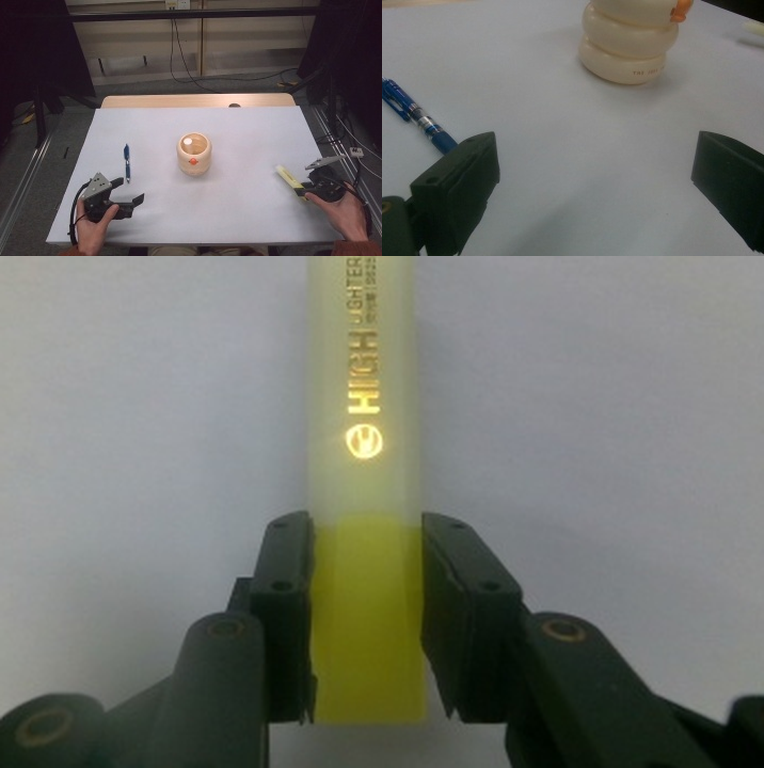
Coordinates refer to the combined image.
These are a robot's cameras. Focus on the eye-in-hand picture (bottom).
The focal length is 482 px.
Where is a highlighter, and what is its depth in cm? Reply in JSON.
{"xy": [365, 478], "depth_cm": 8.3}
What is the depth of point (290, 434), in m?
0.14
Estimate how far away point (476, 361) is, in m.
0.14
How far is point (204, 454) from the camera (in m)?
0.14
